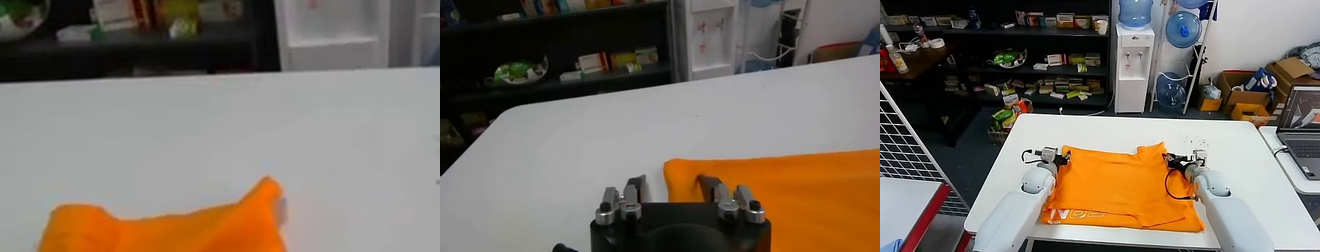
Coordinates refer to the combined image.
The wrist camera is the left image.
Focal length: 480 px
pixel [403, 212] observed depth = 0.8 feet
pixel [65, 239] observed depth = 0.8 feet
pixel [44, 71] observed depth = 6.5 feet
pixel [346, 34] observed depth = 4.4 feet
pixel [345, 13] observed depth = 4.3 feet
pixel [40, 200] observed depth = 1.0 feet
